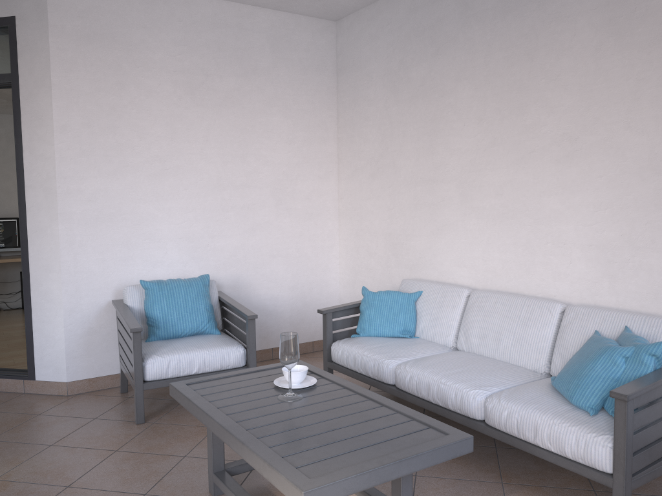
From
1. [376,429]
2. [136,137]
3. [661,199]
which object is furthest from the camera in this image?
[136,137]

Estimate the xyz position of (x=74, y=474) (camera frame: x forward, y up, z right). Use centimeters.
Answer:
(282, -112, -127)

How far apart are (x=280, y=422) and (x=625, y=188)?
2.08 meters

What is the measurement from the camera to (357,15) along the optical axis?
475cm

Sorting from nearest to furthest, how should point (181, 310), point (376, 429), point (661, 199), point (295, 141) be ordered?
point (376, 429), point (661, 199), point (181, 310), point (295, 141)

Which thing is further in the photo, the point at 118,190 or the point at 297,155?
the point at 297,155

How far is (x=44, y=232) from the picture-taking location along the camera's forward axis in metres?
3.93

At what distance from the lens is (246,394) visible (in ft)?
8.44

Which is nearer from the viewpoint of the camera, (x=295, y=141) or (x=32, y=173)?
(x=32, y=173)

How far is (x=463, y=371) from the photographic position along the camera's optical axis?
304cm

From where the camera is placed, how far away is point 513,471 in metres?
2.79

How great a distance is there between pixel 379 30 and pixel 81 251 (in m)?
2.80

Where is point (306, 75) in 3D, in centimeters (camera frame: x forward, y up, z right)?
(488, 147, -21)

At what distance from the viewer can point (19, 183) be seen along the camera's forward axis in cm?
394

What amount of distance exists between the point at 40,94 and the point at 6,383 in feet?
6.73

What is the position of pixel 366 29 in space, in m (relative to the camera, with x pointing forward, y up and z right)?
(4.65, 1.77, 0.29)

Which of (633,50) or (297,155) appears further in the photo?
(297,155)

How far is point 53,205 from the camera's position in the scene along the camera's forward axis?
3.90 m

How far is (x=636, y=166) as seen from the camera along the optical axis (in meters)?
2.87

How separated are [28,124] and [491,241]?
3196 mm

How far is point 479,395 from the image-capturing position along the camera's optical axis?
279 cm

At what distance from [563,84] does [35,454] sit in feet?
11.5

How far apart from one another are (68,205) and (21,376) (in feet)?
4.17
